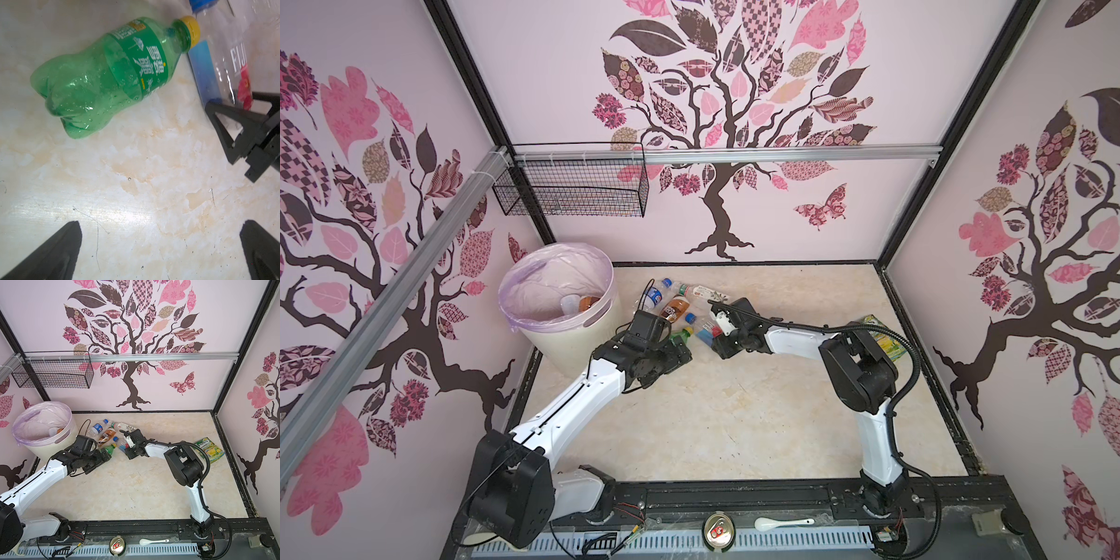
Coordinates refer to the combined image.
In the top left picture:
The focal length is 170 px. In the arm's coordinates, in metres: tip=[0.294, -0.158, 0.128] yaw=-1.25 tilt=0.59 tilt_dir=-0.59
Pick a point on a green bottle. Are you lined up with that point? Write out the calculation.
Green bottle: pixel (102, 75)
Where the gripper would land: (110, 170)
Gap right in the image ≈ -0.015 m
Gap up in the image ≈ 0.088 m
Image right, in the arm's axes = (cos(yaw), sin(yaw)) = (cos(-1.25), sin(-1.25)) = (0.315, -0.949)
Image up, in the arm's axes = (-sin(yaw), cos(yaw)) = (0.949, 0.315)
Move = gap right * image right + gap up * image up = -0.015 * (0.315, -0.949) + 0.088 * (0.949, 0.315) = (0.079, 0.042) m
New position = tip + move = (0.294, -0.158) + (0.079, 0.042) = (0.373, -0.116) m
Distance to move = sqrt(0.079^2 + 0.042^2) = 0.089 m
Lined up (within 0.02 m)? 0.089 >= 0.02, so no
